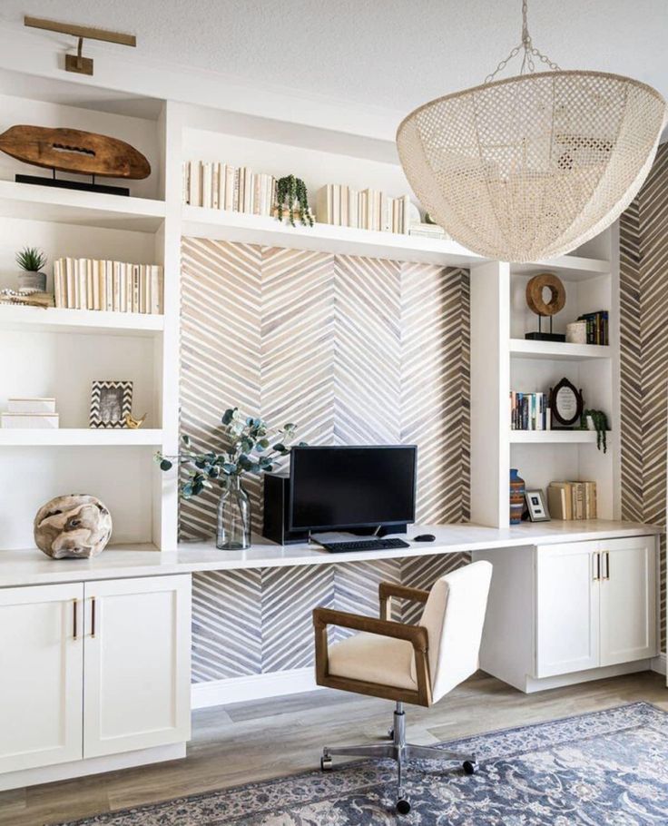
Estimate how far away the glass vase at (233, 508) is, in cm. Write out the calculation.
Edge pixels: (236, 475), (232, 550)
Real size ~ 34.7 cm
Apparent size = sqrt((236 - 232)**2 + (550 - 475)**2) = 75 px
Focal length ~ 670 px
Depth = focal length * real size / apparent size = 670 * 34.7 / 75 = 310.0 cm
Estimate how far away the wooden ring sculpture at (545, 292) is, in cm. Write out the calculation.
Edge pixels: (546, 272), (546, 317)
Real size ~ 27.0 cm
Apparent size = 317 - 272 = 45 px
Depth = focal length * real size / apparent size = 670 * 27.0 / 45 = 402.0 cm
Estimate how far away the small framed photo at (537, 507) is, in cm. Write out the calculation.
Edge pixels: (533, 489), (540, 522)
Real size ~ 20.0 cm
Apparent size = sqrt((540 - 533)**2 + (522 - 489)**2) = 34 px
Depth = focal length * real size / apparent size = 670 * 20.0 / 34 = 394.1 cm
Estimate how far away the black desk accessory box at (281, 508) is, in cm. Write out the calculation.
Edge pixels: (283, 472), (283, 544)
Real size ~ 34.7 cm
Apparent size = 544 - 472 = 72 px
Depth = focal length * real size / apparent size = 670 * 34.7 / 72 = 322.9 cm
